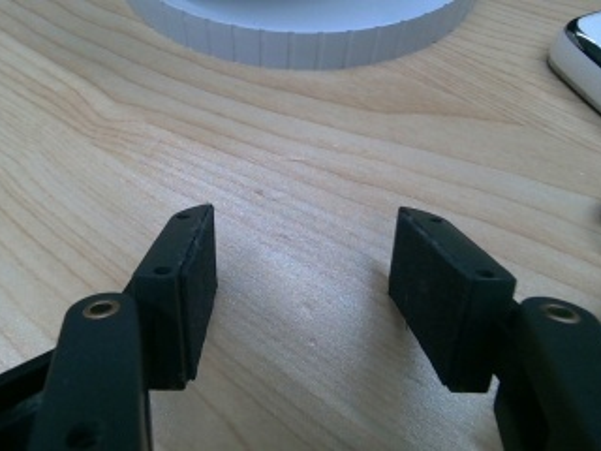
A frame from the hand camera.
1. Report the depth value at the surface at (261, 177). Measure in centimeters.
13
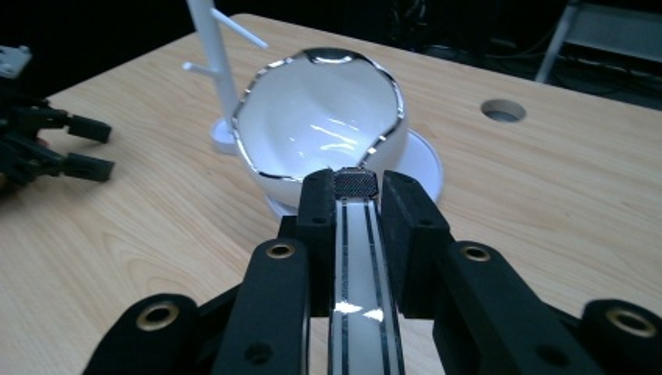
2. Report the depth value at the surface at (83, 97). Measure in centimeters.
48
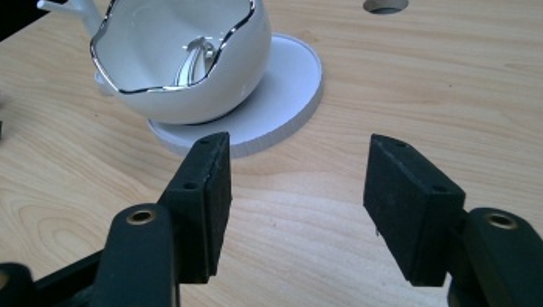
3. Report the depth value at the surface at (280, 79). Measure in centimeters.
30
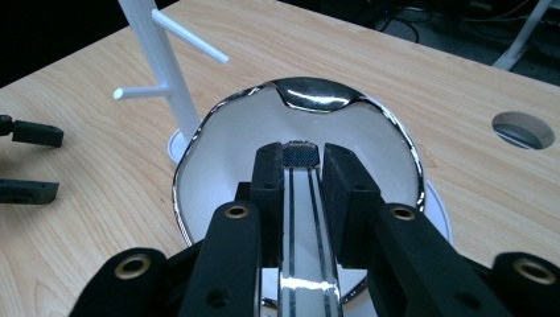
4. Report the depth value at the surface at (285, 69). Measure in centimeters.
36
